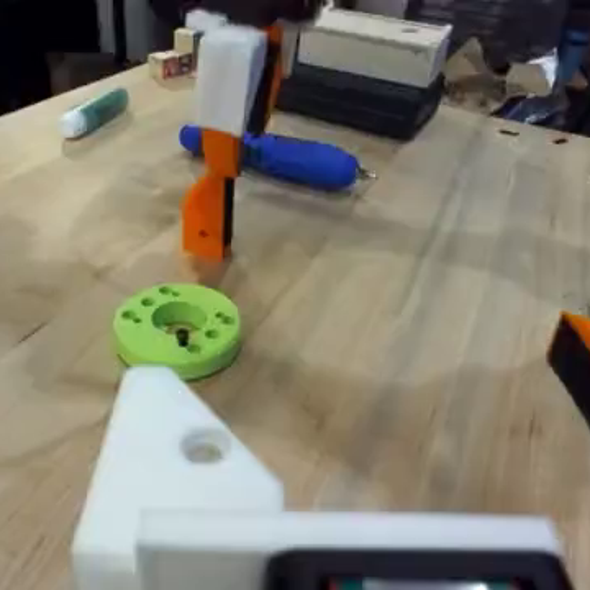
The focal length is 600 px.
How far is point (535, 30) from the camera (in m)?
1.595
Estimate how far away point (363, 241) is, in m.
0.566
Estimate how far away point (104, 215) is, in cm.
56.1
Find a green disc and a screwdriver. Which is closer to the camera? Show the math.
Green disc: pixel (176, 322), depth ≈ 43.3 cm
Screwdriver: pixel (307, 163), depth ≈ 62.6 cm
Comparison: 43.3 < 62.6
Closer to the camera: green disc
